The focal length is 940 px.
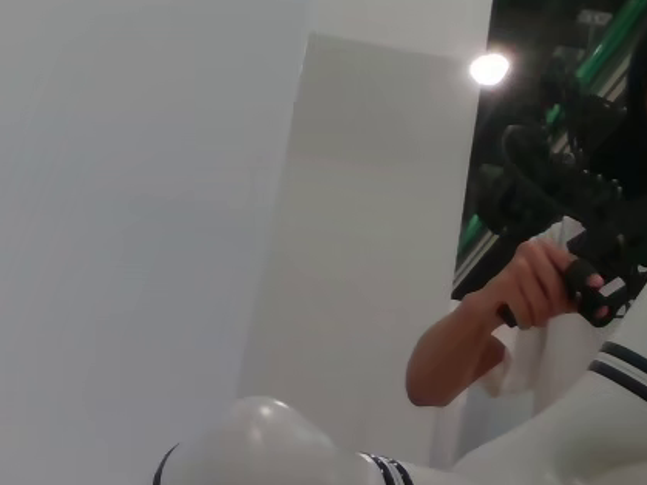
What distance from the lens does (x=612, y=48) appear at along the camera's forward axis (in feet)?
14.82

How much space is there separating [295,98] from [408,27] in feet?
3.97

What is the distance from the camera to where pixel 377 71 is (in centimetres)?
209.1

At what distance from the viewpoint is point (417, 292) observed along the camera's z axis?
6.323 ft

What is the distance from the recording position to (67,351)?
2.866 feet

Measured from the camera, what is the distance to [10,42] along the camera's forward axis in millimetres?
957

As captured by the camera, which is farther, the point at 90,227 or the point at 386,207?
the point at 386,207

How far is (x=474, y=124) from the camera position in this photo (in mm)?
2089

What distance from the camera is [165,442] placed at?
863mm

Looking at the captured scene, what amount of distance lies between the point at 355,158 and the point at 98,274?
1.17m

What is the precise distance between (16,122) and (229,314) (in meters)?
0.29

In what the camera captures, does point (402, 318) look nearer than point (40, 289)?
No

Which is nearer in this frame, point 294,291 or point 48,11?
point 48,11

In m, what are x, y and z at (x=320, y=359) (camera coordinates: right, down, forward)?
(-0.006, 0.229, 1.848)

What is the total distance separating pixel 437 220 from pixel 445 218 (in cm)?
1.8

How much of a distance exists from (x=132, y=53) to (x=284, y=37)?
0.545 ft

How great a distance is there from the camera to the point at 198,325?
0.90 metres

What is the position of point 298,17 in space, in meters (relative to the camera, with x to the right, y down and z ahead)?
(-0.027, -0.248, 1.033)

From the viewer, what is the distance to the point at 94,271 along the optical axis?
2.959ft

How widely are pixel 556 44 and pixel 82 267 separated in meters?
5.07

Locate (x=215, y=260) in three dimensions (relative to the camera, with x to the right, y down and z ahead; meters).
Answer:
(-0.107, 0.018, 0.927)
